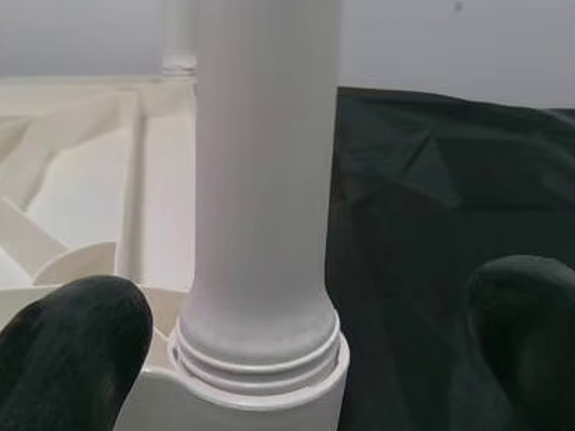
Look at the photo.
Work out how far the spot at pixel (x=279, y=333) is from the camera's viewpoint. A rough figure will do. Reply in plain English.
The camera sees the spot at pixel (x=279, y=333) at a depth of 166 mm.
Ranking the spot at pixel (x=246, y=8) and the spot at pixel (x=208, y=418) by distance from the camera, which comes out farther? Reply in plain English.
Comparing the spot at pixel (x=246, y=8) with the spot at pixel (x=208, y=418), the object at greater depth is the spot at pixel (x=208, y=418).
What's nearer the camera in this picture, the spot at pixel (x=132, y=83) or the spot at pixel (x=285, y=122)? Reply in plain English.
Between the spot at pixel (x=132, y=83) and the spot at pixel (x=285, y=122), the lens is nearest to the spot at pixel (x=285, y=122).
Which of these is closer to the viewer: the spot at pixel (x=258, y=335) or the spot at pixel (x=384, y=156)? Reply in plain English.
Measured from the camera, the closer of the spot at pixel (x=258, y=335) and the spot at pixel (x=384, y=156) is the spot at pixel (x=258, y=335).
